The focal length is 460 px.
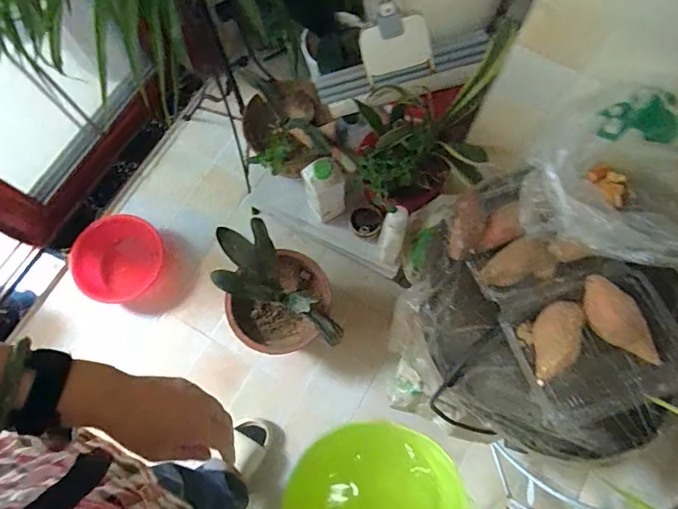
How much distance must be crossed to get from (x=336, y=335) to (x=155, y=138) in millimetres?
887

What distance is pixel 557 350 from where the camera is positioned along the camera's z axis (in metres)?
0.614

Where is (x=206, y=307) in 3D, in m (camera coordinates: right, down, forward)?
(-0.395, 0.159, 1.381)

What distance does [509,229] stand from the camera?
26.99 inches

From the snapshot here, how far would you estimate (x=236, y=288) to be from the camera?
103.4 centimetres

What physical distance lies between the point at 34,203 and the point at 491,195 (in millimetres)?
1292

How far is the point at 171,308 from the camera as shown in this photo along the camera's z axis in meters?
1.398

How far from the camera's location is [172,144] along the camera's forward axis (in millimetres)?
1499

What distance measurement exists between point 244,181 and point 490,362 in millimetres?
987

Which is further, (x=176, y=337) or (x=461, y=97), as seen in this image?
(x=176, y=337)

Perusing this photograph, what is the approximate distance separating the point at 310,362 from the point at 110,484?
0.821 m

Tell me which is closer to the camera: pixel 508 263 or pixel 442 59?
pixel 508 263

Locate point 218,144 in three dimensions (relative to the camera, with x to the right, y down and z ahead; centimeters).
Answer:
(-38.8, -35.5, 149.8)

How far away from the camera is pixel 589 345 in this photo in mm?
665

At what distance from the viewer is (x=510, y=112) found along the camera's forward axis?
2.679 feet

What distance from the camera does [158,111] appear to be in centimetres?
146.5

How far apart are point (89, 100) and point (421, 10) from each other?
0.990 m

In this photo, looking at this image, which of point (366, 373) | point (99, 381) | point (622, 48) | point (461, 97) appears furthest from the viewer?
point (366, 373)

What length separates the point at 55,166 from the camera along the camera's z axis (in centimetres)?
139.3

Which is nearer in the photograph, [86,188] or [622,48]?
[622,48]

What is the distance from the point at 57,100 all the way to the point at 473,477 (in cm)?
155.3

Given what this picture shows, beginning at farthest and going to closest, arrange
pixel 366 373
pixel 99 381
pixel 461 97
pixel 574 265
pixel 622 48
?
pixel 366 373 → pixel 461 97 → pixel 574 265 → pixel 622 48 → pixel 99 381

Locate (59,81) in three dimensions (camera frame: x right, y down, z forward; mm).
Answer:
(-778, -481, 1301)
